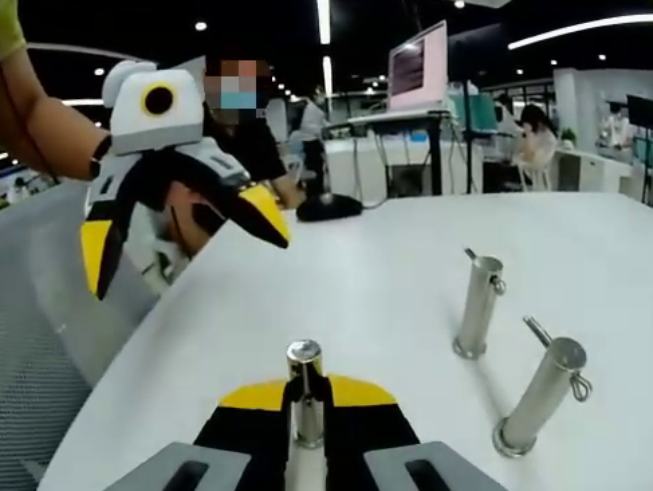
Prompt: depth check: point x=317, y=183 beyond point x=384, y=246?
Response: yes

Prompt: depth of point x=284, y=416
Reply in plain English.
Response: Point x=284, y=416 sits 3.1 in from the camera.

Prompt: Need the closer of point x=98, y=200 and point x=500, y=102 to the camera. Reply in plain English.
Response: Of point x=98, y=200 and point x=500, y=102, the shallower in depth is point x=98, y=200.

Prompt: Not the pixel distance, the real one: how far is point x=459, y=107 from point x=384, y=246? Reply in plain English.
Response: From point x=459, y=107 to point x=384, y=246 it is 73.5 in.

Prompt: I want to know how far point x=98, y=200 is from point x=520, y=299. Reply in plain English.
Response: The vector from point x=98, y=200 to point x=520, y=299 has a length of 13.1 in.

